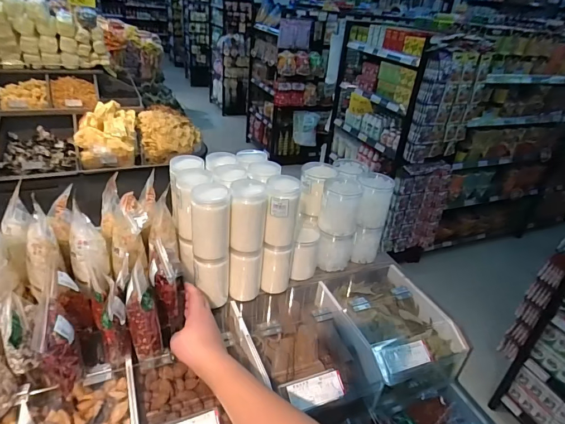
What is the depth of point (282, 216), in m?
0.67
